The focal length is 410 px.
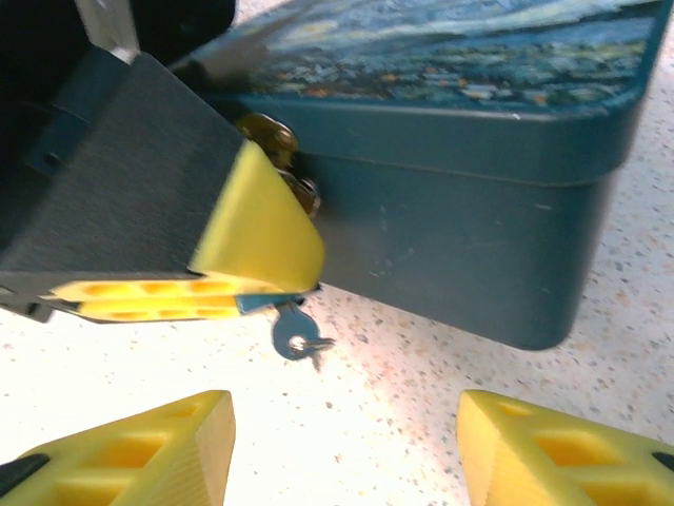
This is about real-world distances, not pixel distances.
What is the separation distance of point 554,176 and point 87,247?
0.097 meters

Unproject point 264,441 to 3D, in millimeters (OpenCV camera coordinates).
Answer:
(-36, 90, 201)

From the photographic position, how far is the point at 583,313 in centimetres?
20.2

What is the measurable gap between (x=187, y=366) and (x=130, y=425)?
0.156 metres

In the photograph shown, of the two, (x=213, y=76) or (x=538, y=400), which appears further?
(x=538, y=400)

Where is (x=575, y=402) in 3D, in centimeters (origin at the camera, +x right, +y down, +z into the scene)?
(10.9, 6.6, 18.7)

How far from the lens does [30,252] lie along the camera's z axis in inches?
3.11

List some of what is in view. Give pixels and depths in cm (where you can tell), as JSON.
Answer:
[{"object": "key", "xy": [284, 335]}, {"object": "padlock", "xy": [271, 137], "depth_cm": 12.0}]

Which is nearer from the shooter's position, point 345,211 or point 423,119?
point 423,119

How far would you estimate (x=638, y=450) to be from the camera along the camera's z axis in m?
0.064

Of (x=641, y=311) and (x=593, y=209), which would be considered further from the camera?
(x=641, y=311)

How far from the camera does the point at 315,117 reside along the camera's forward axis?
10.8 centimetres

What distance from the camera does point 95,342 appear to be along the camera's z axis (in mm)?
235

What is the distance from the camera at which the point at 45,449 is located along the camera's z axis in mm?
66

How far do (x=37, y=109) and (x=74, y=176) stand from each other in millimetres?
21

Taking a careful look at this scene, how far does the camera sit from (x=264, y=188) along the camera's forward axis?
4.00 inches

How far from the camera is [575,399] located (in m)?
0.187
